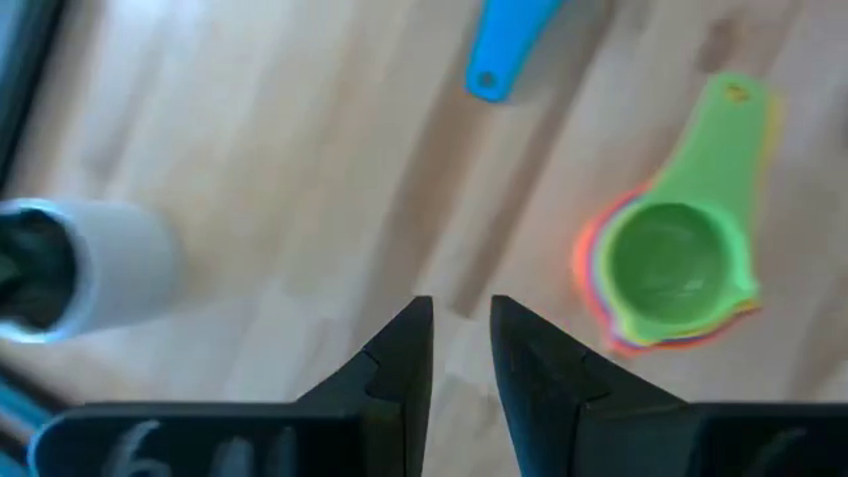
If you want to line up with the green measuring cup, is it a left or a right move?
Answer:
right
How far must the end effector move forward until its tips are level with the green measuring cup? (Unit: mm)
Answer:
109 mm
